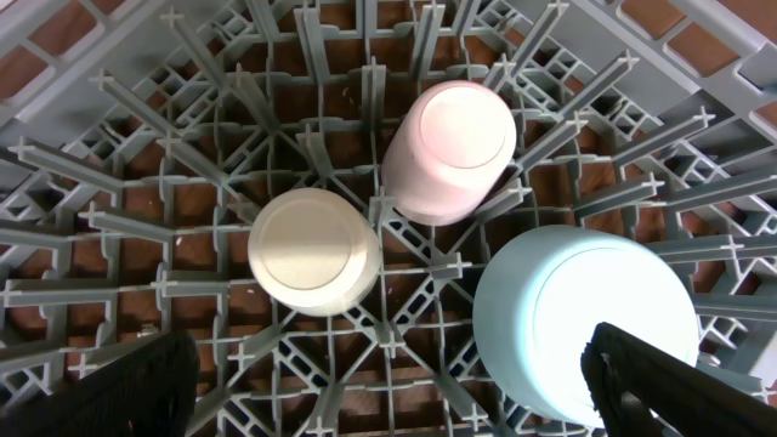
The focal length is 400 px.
If the image were rotated 180 degrees, which side of the white cup located at <313, 255> would the pale pink cup located at <452, 147> be on, left or right?
left
Turn the picture a full 360 degrees. Is the pale pink cup located at <452, 147> now to the right or left of the white cup located at <313, 255>?
right
Suppose the image is rotated 180 degrees. Which of the white cup located at <313, 255> or the pale pink cup located at <452, 147> would end up nearer the top edge?
the white cup
